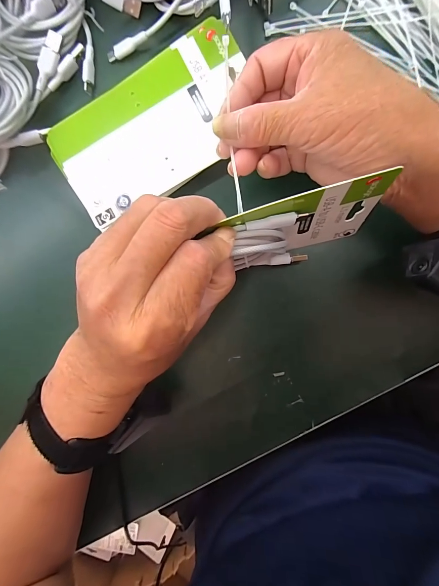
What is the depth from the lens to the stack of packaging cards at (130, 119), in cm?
25.8
